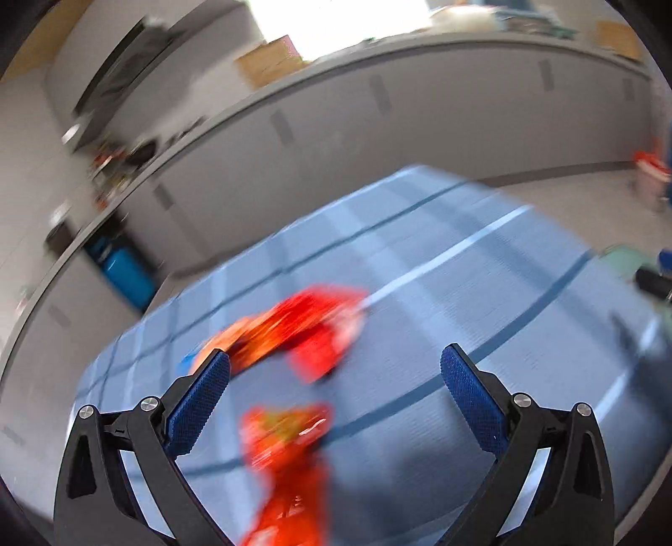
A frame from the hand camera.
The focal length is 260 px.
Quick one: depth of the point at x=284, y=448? 15.6 cm
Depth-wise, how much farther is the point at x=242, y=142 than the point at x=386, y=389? 82.6 cm
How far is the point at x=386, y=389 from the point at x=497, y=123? 119.2 cm
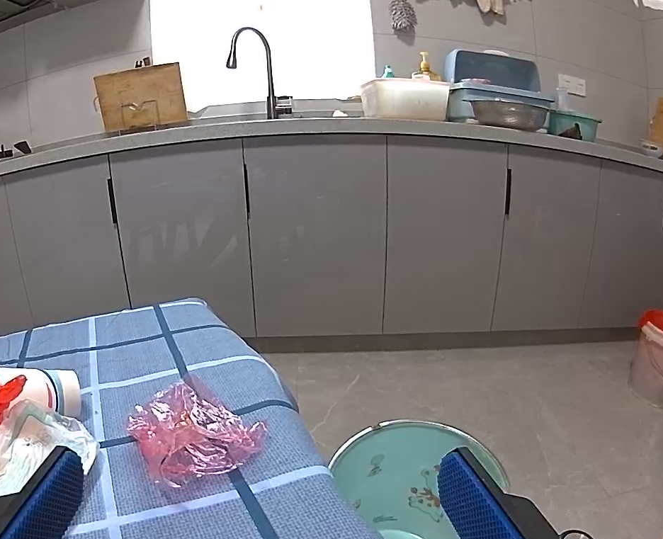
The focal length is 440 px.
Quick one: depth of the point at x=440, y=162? 129.4 cm
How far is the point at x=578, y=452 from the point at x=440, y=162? 92.2 cm
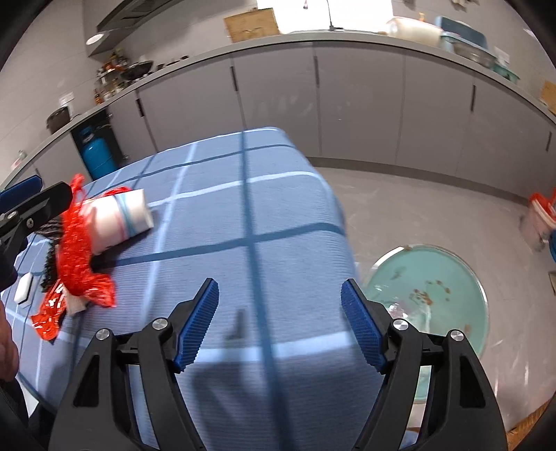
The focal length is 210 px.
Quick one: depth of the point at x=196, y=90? 100.0 cm
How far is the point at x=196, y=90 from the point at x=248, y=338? 132.2 cm
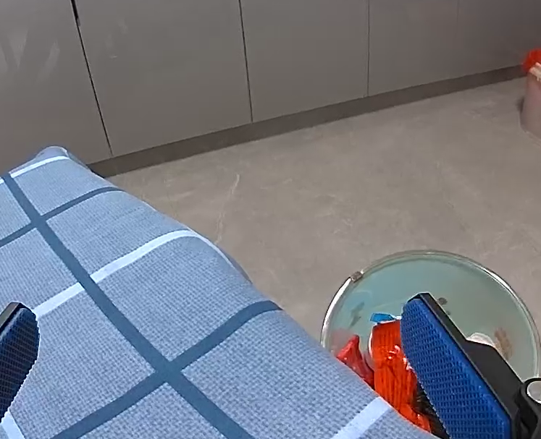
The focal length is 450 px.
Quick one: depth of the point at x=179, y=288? 31.3 cm
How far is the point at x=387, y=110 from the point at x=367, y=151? 27.2 cm
